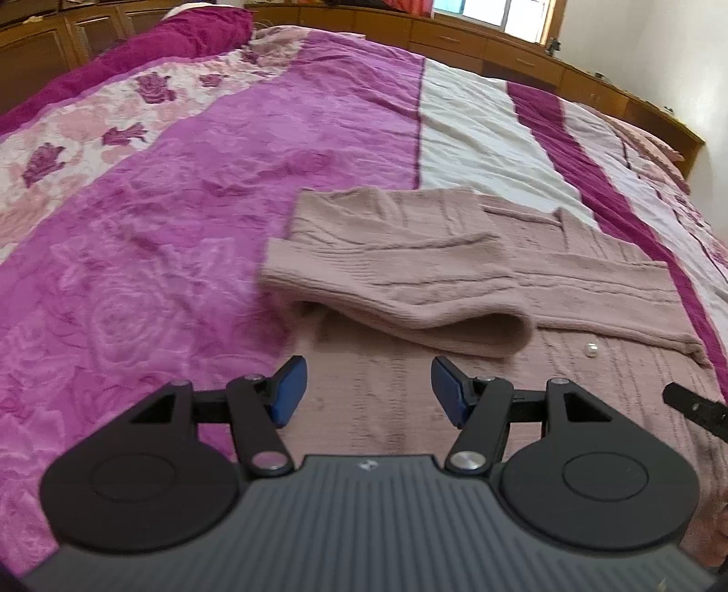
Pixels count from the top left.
Order the spot at (134, 232) and the spot at (214, 133) by distance to the camera: which is closest?
the spot at (134, 232)
Order the spot at (516, 55) and the spot at (604, 364) by distance to the camera: which is closest?
the spot at (604, 364)
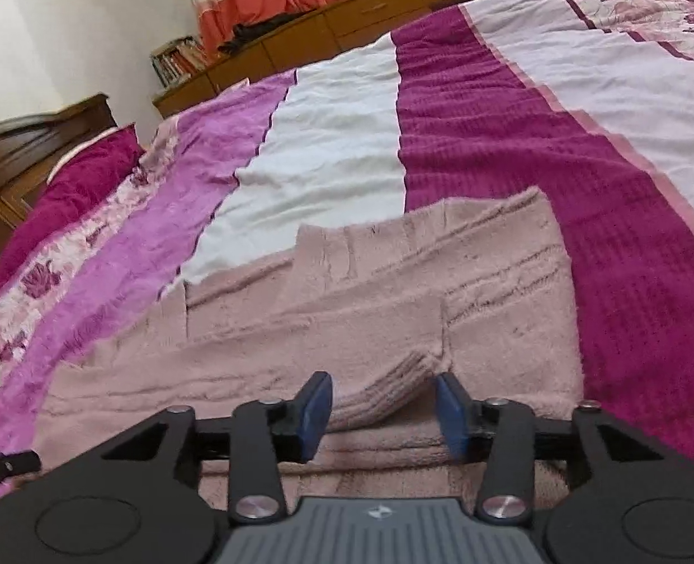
Order the spot at (144, 522) and the spot at (314, 241) by distance to the camera: which is closest?
the spot at (144, 522)
Order the spot at (604, 111) and the spot at (75, 67) by distance to the camera: which is closest?
the spot at (604, 111)
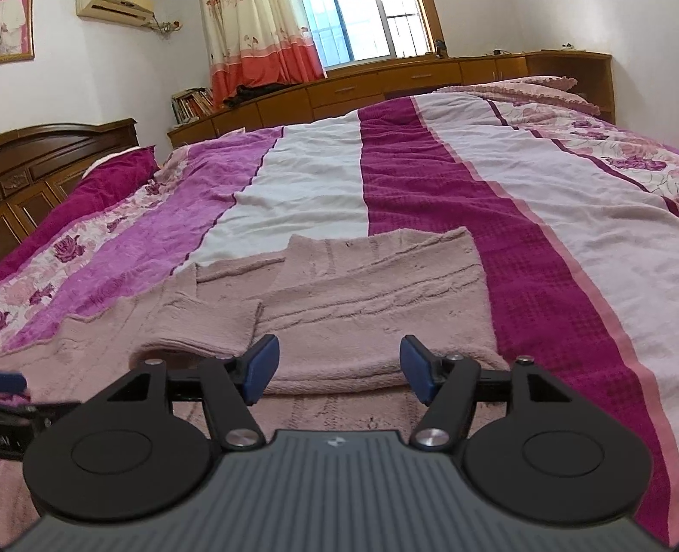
Order the spot at (217, 13) and the spot at (103, 50) by distance to the camera: which is closest?
the spot at (103, 50)
Order the spot at (123, 72) and the spot at (292, 242) by distance to the camera: which is closest?
the spot at (292, 242)
